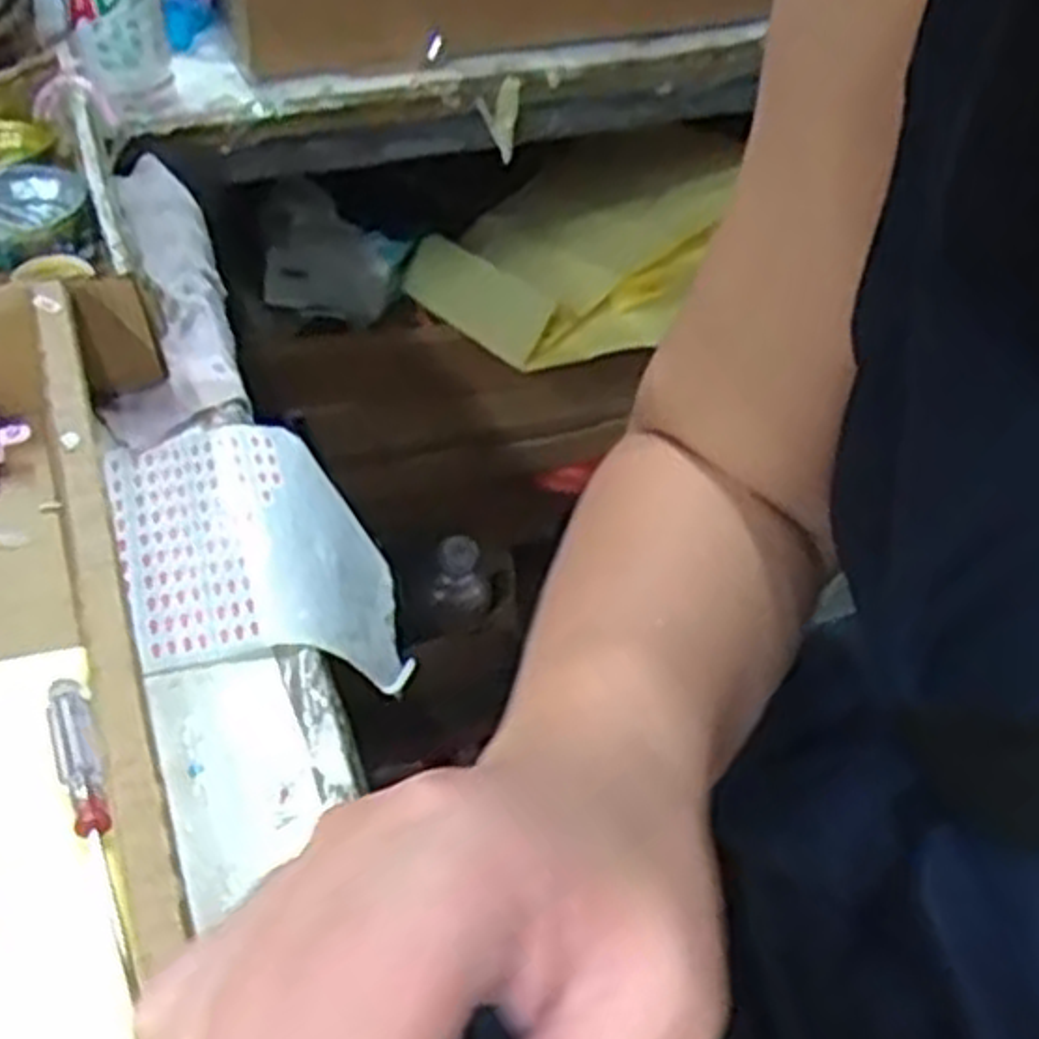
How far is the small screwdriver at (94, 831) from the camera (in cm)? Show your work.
Opposite edges: (66, 679), (129, 993)
Physical size parallel to the image plane ≈ 8.7 cm
Size in pixels = sqrt((129 - 66)^2 + (993 - 679)^2) = 320 px
Focal length ≈ 1210 px
Distance from the camera = focal length * physical size / size in pixels = 1210 * 8.7 / 320 = 32.9 cm
